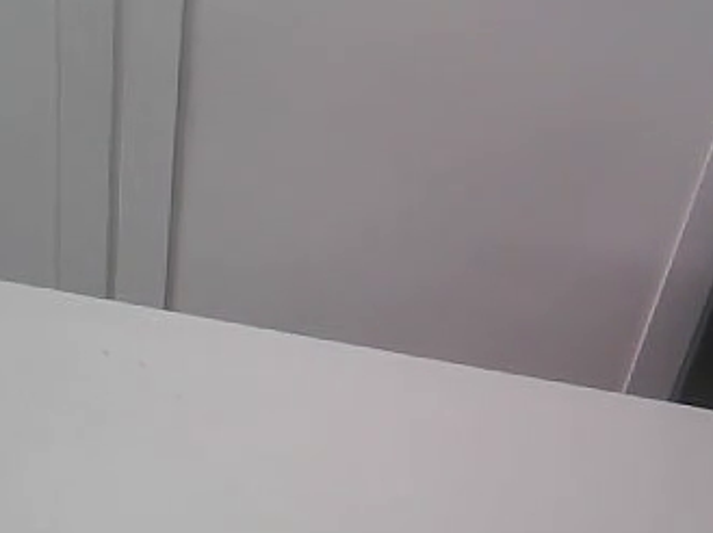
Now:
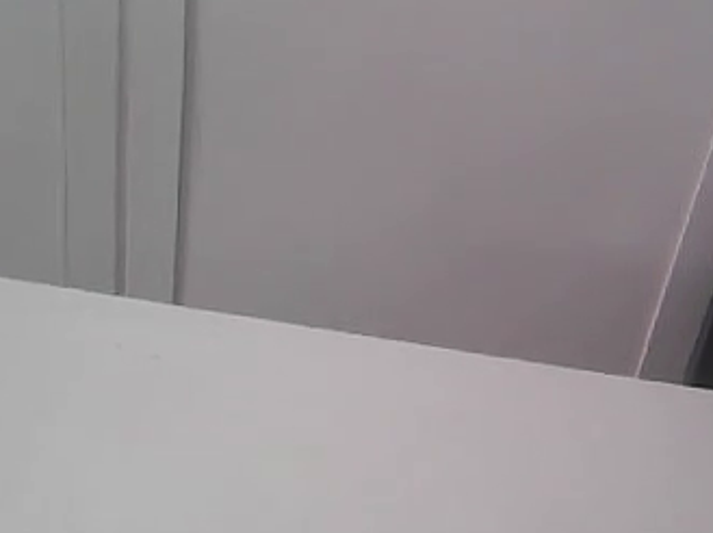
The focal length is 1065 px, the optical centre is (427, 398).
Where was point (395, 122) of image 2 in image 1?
[392, 125]
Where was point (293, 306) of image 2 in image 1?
[286, 306]
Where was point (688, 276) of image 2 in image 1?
[682, 285]
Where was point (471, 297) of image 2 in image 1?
[465, 301]
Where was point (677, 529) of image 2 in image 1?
out of view
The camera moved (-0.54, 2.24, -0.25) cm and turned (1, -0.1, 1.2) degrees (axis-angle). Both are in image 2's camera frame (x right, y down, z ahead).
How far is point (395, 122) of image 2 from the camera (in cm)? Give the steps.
Match in image 1: (392, 125)
Lens distortion: small
Without the rotation = (392, 125) rotated by (-1, 0.1, -1.2) degrees = (389, 146)
Parallax in y = 146 - 122 = 24 px
Pixels from centre = 146 - 398 = -252 px
Depth = (focal length * move down - pixels from centre * move ahead) / parallax = (1065 * 2.24 - (-252) * (-0.25)) / 24 = (2385.6 - 63) / 24 = 2322.6 / 24 = 96.8 cm
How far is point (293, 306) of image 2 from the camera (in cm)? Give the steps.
Match in image 1: (286, 306)
Lens distortion: small
Without the rotation = (286, 306) rotated by (-1, 0.1, -1.2) degrees = (286, 328)
Parallax in y = 328 - 306 = 22 px
Pixels from centre = 328 - 398 = -70 px
Depth = (focal length * move down - pixels from centre * move ahead) / parallax = (1065 * 2.24 - (-70) * (-0.25)) / 22 = (2385.6 - 17.5) / 22 = 2368.1 / 22 = 107.6 cm
